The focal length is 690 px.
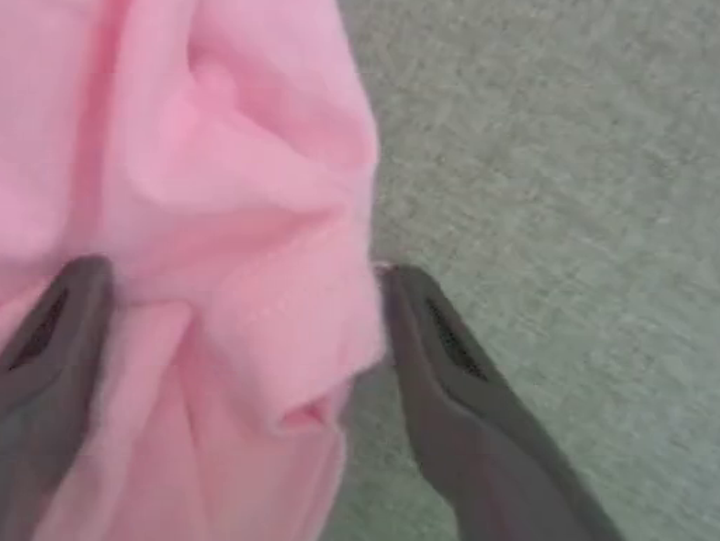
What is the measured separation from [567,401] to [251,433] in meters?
0.046

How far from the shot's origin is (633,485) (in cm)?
11.2

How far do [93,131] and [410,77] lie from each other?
4.8cm

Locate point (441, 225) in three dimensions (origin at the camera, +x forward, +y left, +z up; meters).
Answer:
(0.107, -0.012, 0.007)

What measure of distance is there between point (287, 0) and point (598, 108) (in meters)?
0.050

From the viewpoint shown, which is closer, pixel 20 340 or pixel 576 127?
pixel 20 340

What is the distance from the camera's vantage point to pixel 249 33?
9.6cm

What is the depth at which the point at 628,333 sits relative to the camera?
112 millimetres

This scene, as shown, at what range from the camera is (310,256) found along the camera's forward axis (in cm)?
9.7

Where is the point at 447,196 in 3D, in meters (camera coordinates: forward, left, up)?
(0.107, -0.013, 0.011)

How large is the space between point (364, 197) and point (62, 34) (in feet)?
0.165

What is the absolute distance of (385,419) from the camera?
0.102 metres

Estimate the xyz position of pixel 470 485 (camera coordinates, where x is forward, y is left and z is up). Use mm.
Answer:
(83, -12, -24)

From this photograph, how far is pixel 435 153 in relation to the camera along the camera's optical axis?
107 mm

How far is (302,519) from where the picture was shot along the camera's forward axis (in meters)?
0.097

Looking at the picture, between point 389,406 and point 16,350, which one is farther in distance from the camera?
point 389,406

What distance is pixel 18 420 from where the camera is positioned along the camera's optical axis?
2.88 inches

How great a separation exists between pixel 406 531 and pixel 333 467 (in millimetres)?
15

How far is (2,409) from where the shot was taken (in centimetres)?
7.3
